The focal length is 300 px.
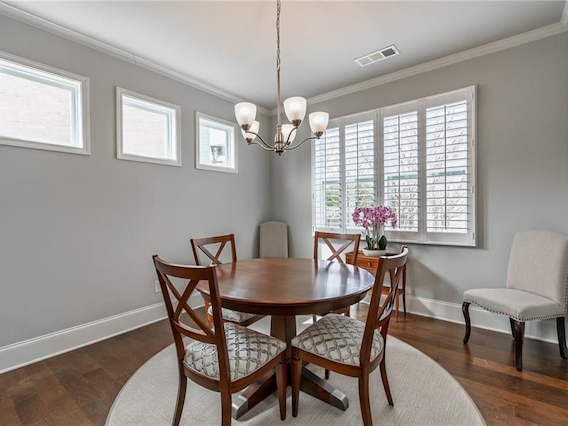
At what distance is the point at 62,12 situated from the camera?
2.35 m

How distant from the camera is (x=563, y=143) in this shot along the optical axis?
276 centimetres

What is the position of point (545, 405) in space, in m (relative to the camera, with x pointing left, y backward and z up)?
(-1.60, -1.92, -1.18)

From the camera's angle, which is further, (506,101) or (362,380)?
(506,101)

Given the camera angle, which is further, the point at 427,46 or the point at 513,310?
the point at 427,46

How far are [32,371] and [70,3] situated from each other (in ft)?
9.39

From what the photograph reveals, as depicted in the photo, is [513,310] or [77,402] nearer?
[77,402]

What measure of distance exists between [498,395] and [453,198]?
1854 millimetres

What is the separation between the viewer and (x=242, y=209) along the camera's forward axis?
4.40 m

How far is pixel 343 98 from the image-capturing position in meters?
4.09

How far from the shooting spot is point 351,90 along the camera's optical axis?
13.1 feet

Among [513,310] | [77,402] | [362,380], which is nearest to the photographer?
[362,380]

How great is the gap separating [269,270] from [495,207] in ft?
7.80

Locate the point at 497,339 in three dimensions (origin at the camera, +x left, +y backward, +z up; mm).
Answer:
(-1953, -2857, -1162)

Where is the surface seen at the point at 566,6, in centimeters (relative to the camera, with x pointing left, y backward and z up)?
(-220, -246, 162)

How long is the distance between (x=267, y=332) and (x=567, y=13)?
12.3 ft

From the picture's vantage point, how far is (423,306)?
3.49 meters

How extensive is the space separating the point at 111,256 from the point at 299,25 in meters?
2.79

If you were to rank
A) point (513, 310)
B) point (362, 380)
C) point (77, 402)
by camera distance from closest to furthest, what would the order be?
point (362, 380), point (77, 402), point (513, 310)

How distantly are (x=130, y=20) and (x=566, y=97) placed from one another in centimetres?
381

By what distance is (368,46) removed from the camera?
2991 millimetres

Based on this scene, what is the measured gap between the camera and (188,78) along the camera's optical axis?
11.8 ft

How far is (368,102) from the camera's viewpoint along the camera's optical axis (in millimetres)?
3860
